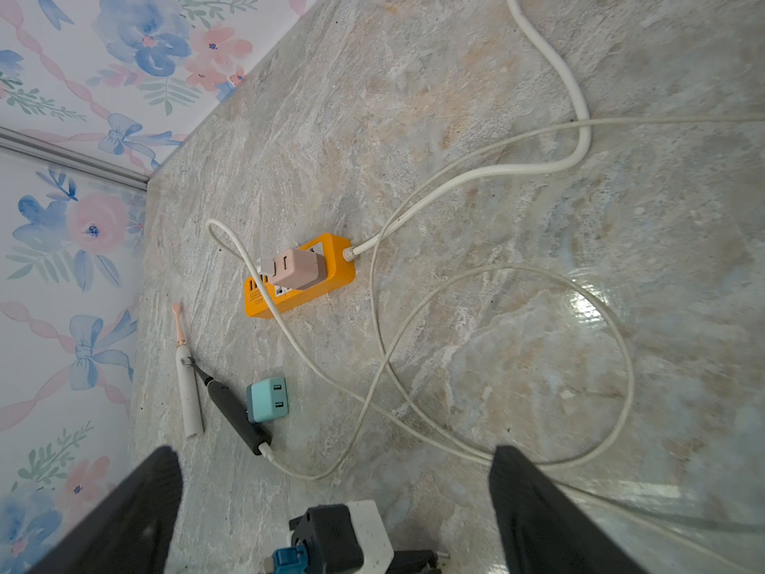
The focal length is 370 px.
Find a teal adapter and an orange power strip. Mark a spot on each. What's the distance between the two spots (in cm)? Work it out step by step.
Teal adapter: pixel (266, 395), depth ≈ 42.1 cm
Orange power strip: pixel (328, 246), depth ≈ 38.7 cm
Difference in the image plane ≈ 17.3 cm
Depth difference = 42.1 - 38.7 = 3.4 cm
Straight-line distance = sqrt(difference in the image plane^2 + depth difference^2) = sqrt(17.3^2 + 3.4^2) = 17.6 cm
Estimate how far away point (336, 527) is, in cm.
20.7
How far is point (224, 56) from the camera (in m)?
0.63
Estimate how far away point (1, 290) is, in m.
0.69
